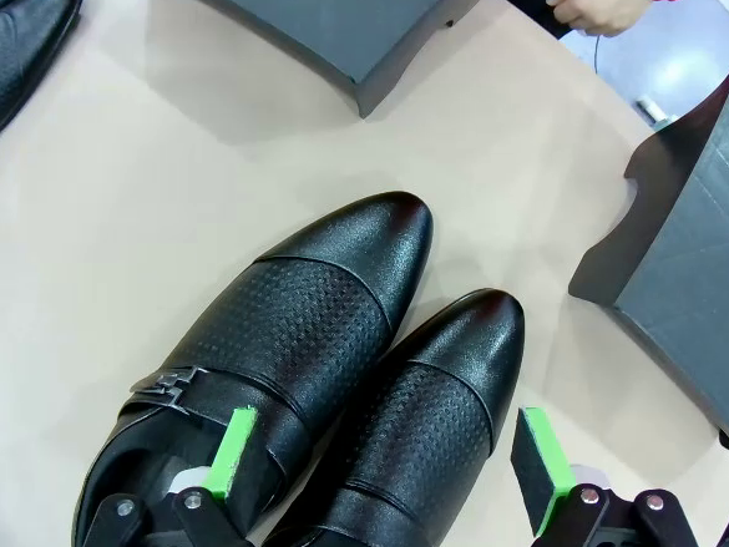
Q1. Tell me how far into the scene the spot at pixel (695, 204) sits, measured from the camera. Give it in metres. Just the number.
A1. 0.224

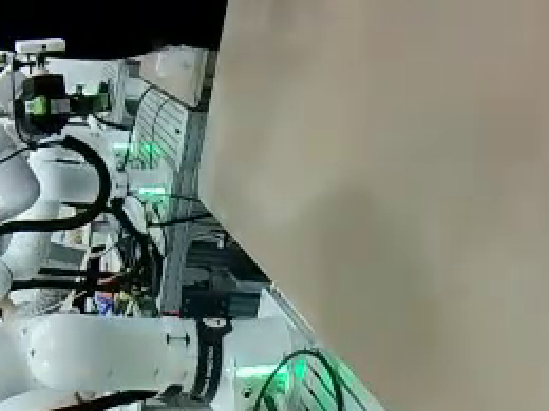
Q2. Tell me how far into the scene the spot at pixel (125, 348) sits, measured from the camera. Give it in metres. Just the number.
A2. 1.038

